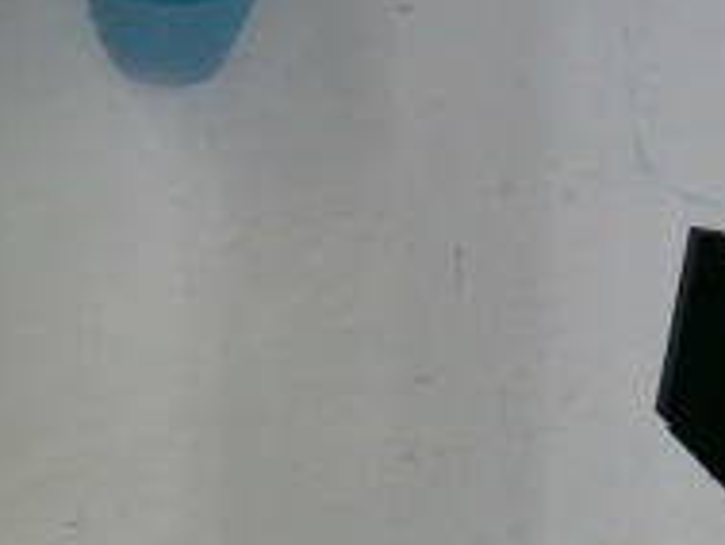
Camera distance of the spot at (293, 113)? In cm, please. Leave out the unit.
28.0
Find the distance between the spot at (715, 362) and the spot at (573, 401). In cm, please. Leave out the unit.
21.8
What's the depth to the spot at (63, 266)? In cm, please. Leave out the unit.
26.8
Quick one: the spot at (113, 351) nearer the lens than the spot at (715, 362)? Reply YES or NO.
NO
